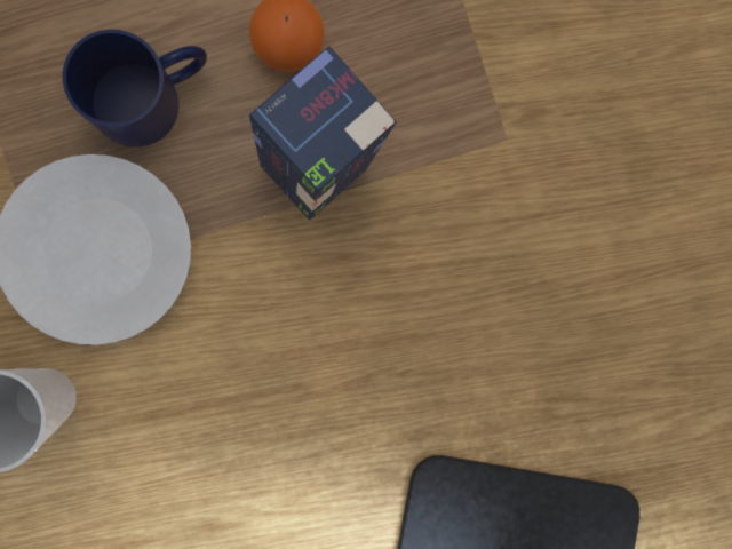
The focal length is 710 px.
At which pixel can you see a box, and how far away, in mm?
[319,132], 456 mm

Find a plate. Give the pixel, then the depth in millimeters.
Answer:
[93,249], 616 millimeters

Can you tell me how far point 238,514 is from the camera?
62.8cm

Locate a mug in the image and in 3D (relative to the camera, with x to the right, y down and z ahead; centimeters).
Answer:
[127,85], at (-21.0, -16.7, 62.3)

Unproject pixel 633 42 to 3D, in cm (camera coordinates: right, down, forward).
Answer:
(25.7, -22.2, 68.0)

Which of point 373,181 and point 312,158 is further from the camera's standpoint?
point 373,181

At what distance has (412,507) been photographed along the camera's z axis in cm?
63.5

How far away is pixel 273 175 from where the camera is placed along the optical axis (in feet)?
1.97

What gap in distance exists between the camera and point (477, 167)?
2.165ft

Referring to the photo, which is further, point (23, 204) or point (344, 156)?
point (23, 204)

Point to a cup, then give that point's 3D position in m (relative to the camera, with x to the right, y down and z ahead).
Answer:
(26, 411), at (-0.291, 0.117, 0.607)

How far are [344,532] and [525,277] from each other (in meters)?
0.29

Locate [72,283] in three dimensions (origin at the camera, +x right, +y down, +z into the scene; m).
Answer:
(-0.254, 0.007, 0.613)

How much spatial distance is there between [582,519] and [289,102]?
1.518 ft

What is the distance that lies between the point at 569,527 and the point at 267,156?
43.1 centimetres

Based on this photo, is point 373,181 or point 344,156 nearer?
point 344,156

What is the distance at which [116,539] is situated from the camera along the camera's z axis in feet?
2.02

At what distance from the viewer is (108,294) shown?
0.62m

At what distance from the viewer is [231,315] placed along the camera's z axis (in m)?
0.63

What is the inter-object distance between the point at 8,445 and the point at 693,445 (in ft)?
1.99

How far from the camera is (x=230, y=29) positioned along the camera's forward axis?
638 millimetres
